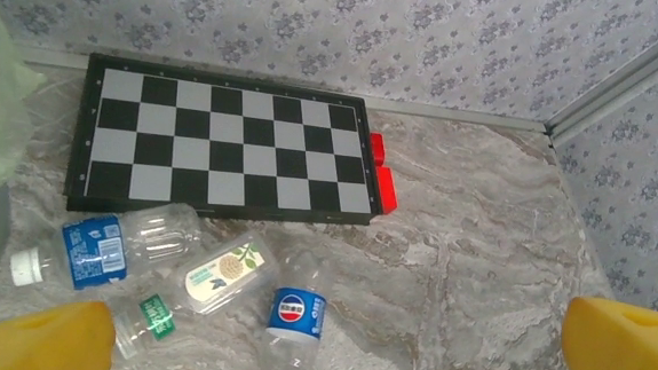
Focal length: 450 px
State the distance between the gripper fingertips and the white-cap bottle at column 101, row 250. Report lengths in centimetres. Digits only.
37.4

